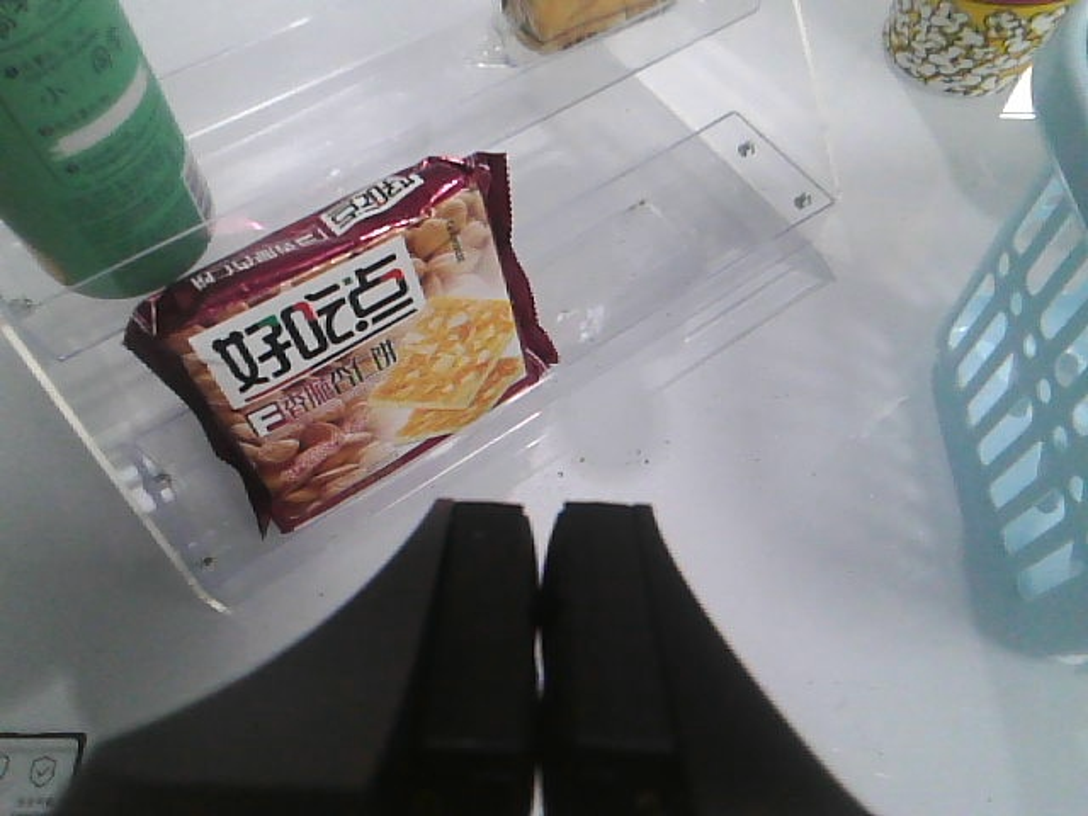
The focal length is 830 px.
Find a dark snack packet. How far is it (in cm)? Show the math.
Location: (371, 327)
Opposite edges: (203, 424), (510, 245)
Span in the image = √((510 − 203)² + (424 − 245)²) = 355 px
Actual span ≈ 13.3 cm
Depth = focal length × actual span / span in the image = 830 × 13.3 / 355 = 31.1 cm
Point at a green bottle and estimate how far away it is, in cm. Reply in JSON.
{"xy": [104, 191], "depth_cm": 26.2}
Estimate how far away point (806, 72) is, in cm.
52.2
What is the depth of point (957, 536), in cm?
37.9
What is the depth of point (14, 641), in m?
0.35
